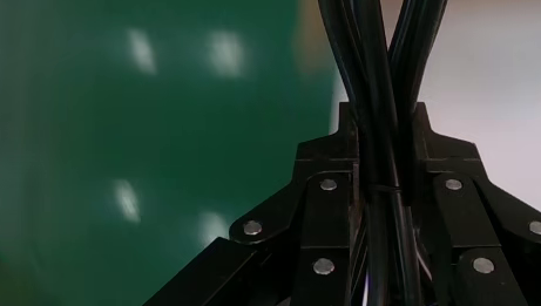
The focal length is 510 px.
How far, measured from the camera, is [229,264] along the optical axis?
0.10 m

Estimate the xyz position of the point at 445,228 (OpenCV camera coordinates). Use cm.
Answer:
(3.6, 1.6, 10.2)

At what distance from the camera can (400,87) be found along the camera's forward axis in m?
0.15

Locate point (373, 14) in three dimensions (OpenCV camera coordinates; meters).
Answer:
(0.029, -0.038, 0.136)

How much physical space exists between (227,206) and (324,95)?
15.8cm

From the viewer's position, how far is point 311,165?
0.13 meters

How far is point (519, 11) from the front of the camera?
278 millimetres

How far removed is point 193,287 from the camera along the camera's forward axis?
0.322 feet

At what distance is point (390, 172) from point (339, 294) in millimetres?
64

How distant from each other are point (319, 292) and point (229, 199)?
0.40m

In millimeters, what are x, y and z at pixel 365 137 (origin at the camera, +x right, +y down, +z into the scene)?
(28, -5, 148)

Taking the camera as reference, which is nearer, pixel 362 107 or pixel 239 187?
pixel 362 107

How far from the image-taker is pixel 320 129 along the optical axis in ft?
1.31

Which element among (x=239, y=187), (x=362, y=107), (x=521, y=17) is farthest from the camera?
(x=239, y=187)

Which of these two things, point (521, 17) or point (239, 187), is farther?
point (239, 187)

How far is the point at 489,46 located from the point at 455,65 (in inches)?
1.00

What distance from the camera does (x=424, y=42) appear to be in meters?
0.14

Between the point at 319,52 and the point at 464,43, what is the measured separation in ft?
0.40

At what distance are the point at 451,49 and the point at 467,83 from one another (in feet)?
0.08

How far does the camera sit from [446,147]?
0.13m

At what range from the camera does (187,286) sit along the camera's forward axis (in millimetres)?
99

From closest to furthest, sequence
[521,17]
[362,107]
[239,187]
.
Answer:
[362,107]
[521,17]
[239,187]
